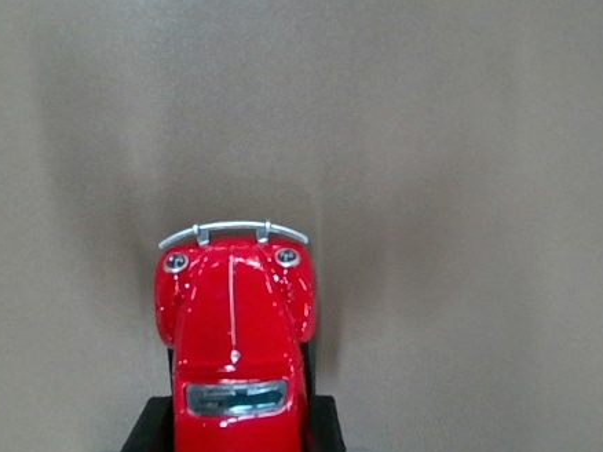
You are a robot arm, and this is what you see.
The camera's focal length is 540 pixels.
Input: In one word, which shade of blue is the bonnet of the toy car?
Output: Red
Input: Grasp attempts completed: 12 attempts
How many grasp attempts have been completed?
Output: A total of 12 attempts have been completed.
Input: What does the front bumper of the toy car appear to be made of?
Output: The bumper appears to be made of metal or a metal-finished plastic.
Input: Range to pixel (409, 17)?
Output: 0.155 metres.
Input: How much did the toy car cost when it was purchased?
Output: The price of the toy car cannot be determined from the photo.
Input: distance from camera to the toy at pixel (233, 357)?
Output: 0.132 metres.
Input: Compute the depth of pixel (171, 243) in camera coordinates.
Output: 0.158 metres.
